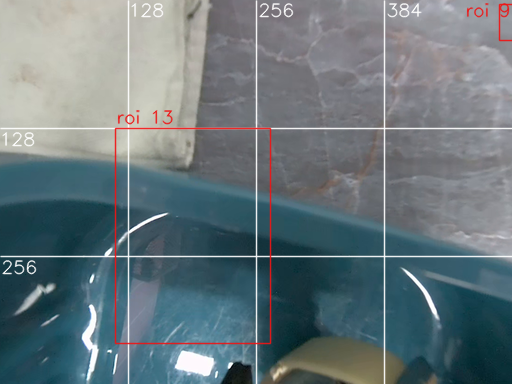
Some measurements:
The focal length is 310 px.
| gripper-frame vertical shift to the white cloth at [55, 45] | up by 0.09 m |
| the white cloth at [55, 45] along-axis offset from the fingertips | 0.05 m |
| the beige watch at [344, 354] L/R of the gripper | right |
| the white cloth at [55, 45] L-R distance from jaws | left by 0.07 m |
